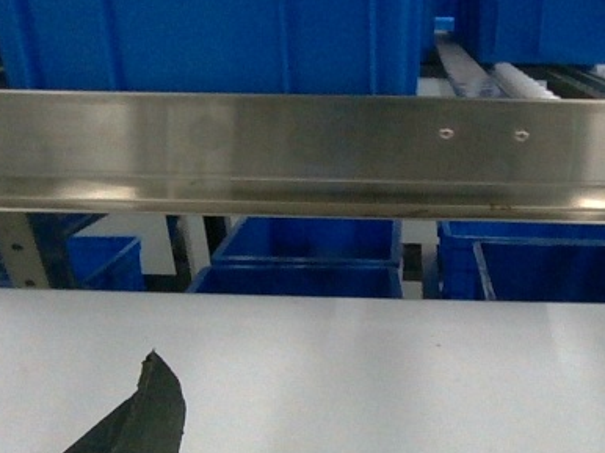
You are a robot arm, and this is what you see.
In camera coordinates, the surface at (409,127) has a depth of 47.8 centimeters.
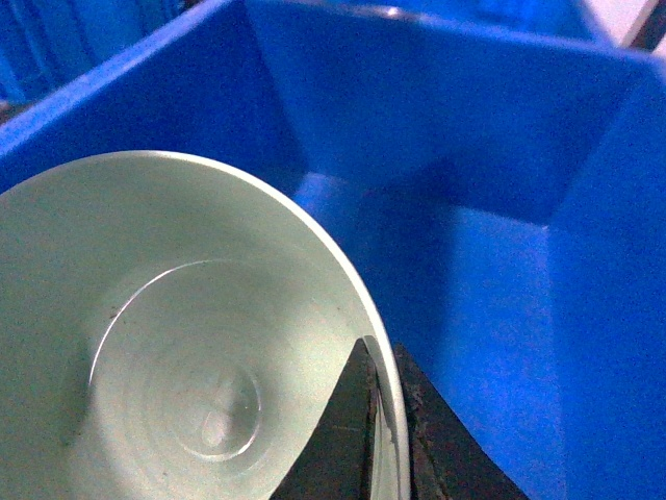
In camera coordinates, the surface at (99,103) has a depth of 23.1 centimeters.
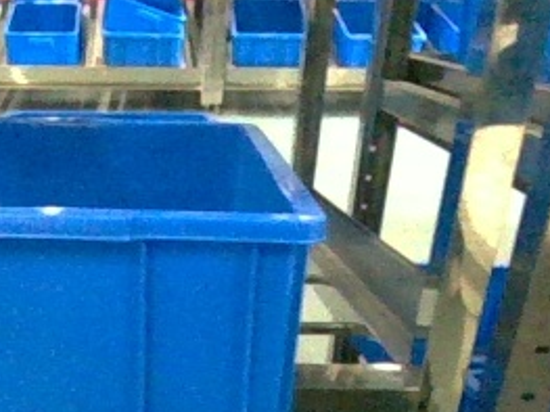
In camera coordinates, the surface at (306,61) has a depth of 134.3 centimeters.
